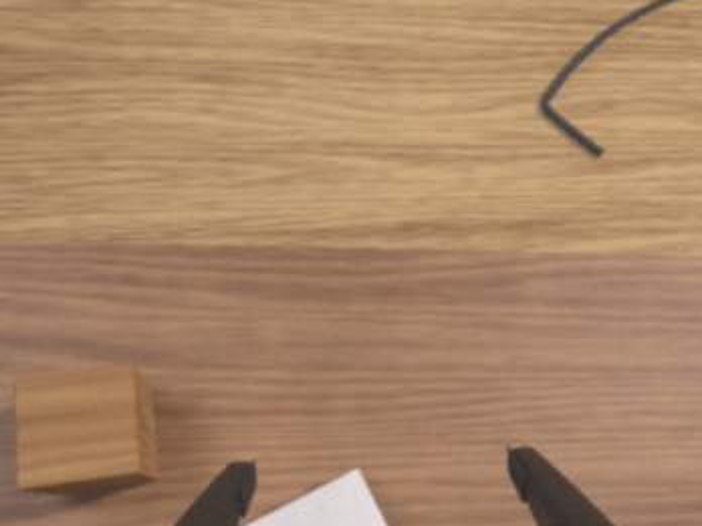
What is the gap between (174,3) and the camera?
33.9cm

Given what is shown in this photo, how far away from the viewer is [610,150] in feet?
1.101

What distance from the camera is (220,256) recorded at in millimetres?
294

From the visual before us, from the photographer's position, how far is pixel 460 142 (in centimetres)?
32.8

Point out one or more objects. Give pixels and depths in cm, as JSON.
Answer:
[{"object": "cube", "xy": [83, 430], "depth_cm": 22.6}]

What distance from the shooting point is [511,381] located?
28.6 cm

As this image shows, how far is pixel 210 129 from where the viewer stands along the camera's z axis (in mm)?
316

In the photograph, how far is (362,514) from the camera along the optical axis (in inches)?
9.54

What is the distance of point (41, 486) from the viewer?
21.9 centimetres
